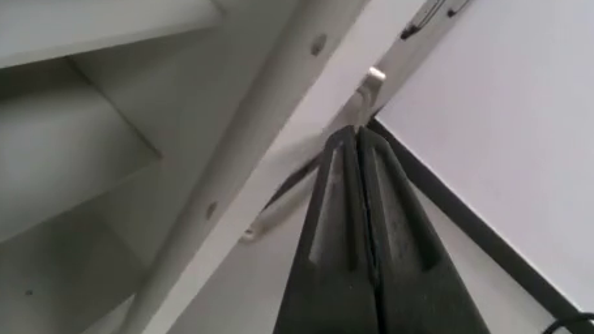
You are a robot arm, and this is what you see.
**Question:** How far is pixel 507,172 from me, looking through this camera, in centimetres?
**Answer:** ~111 centimetres

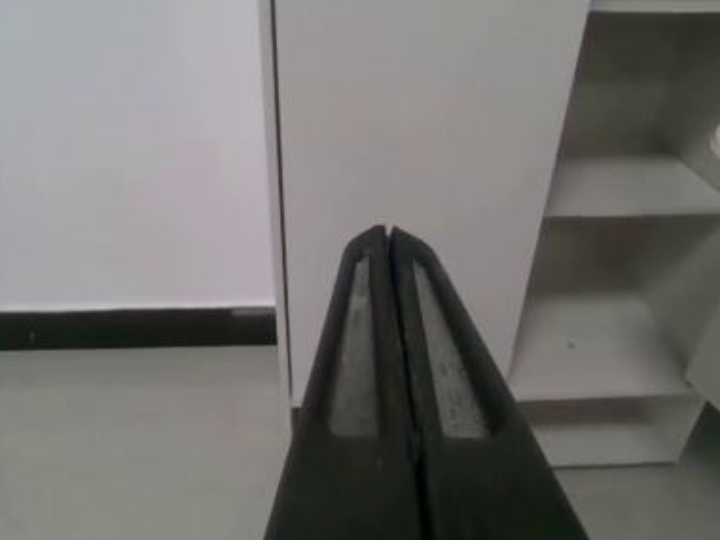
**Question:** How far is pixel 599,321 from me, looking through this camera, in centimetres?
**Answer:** ~78 centimetres

